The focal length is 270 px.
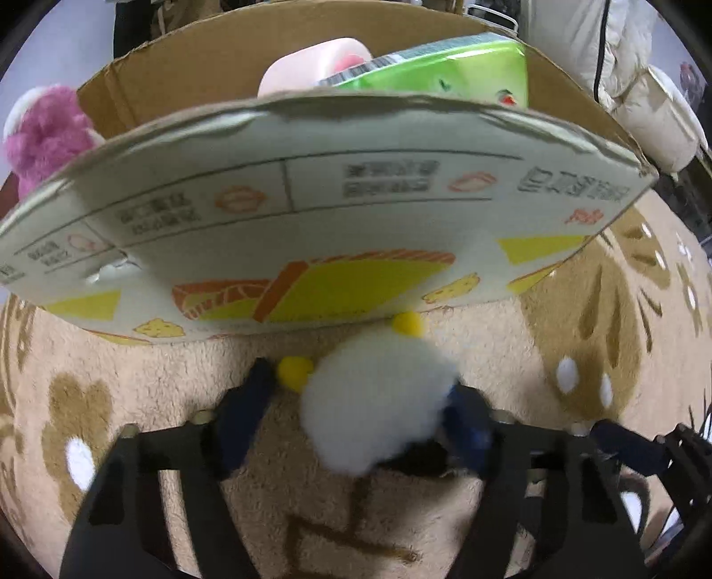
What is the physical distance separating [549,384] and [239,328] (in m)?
0.166

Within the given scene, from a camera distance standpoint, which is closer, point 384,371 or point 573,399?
point 384,371

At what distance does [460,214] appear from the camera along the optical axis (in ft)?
0.183

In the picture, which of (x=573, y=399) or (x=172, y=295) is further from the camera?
(x=573, y=399)

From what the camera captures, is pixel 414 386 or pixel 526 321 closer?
pixel 414 386

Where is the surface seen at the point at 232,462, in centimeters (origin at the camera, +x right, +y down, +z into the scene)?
(-3.4, 4.8, 6.1)

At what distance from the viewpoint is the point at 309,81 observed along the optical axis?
90mm

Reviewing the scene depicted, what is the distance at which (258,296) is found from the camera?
0.081 meters

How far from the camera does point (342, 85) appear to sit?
67mm

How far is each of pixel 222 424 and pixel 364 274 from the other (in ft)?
0.203

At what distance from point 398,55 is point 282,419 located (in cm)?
14.9

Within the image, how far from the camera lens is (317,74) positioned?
0.088m

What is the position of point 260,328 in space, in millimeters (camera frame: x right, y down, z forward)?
(-40, 16, 113)

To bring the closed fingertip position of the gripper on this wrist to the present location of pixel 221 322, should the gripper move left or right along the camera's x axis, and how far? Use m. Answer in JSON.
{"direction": "left", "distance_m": 0.051}

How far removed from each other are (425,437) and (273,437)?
0.224 feet

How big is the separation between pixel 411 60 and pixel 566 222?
0.070 m

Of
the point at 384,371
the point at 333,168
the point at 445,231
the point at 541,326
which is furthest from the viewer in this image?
the point at 541,326

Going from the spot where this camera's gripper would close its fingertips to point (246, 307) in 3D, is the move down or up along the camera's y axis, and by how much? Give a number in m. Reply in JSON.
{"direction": "up", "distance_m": 0.029}

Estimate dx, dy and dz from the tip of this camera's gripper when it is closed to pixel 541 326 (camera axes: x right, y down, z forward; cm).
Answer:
(11.3, -1.3, 0.4)

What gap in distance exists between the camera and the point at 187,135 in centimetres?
2.5

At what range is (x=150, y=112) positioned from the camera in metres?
0.115

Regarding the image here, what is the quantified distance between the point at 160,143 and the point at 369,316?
104 millimetres

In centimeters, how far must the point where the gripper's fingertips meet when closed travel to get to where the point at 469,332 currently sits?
6.2

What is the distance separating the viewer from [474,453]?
0.064 meters

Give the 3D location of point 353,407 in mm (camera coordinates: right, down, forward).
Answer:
(0, 37, 81)

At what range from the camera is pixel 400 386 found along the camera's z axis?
0.261ft

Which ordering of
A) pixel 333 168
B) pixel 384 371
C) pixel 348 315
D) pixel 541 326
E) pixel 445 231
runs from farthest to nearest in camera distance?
pixel 541 326 > pixel 348 315 > pixel 384 371 > pixel 445 231 > pixel 333 168
